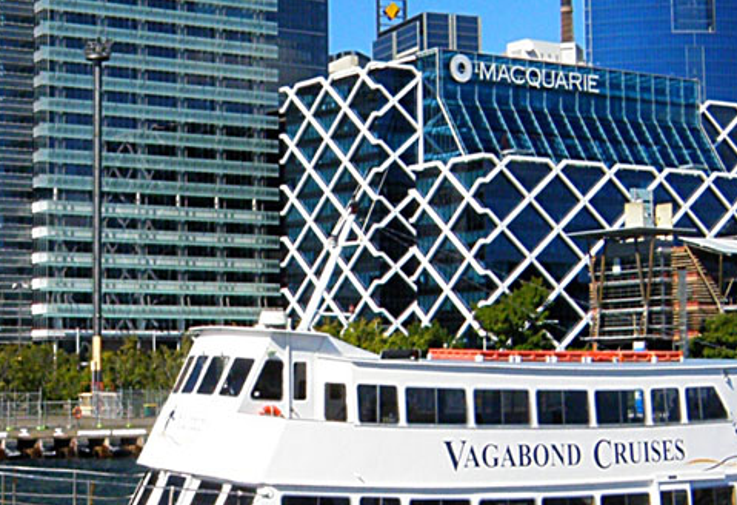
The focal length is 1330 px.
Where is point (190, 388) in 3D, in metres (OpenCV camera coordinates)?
(-3.87, 2.96, 28.70)

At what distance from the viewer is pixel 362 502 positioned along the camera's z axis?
2627 cm

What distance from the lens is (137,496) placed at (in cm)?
2900

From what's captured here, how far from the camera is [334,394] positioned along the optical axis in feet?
88.8

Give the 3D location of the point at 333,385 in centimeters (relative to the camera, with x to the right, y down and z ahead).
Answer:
(-72, 273, 2708)

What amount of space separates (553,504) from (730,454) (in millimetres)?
5118

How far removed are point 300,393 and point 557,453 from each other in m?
5.75

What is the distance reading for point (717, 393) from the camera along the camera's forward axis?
30744mm

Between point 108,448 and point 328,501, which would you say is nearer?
point 328,501

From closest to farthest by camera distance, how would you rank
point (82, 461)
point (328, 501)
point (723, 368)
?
point (328, 501) < point (723, 368) < point (82, 461)

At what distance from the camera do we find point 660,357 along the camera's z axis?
31.9m

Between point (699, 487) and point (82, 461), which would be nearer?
point (699, 487)

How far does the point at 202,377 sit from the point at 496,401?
6.31m

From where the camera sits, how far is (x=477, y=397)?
28.0m

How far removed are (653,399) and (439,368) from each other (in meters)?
5.42

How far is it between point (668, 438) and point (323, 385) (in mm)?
8229

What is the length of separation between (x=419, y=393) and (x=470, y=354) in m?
2.05

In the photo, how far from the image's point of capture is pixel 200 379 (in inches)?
1122

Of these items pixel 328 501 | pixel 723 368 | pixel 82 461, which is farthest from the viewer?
pixel 82 461

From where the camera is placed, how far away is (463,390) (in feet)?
91.4

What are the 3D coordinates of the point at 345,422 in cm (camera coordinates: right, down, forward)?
(-47, 346, 2685)

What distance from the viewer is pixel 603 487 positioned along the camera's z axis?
28425 mm

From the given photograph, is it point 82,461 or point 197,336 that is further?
point 82,461
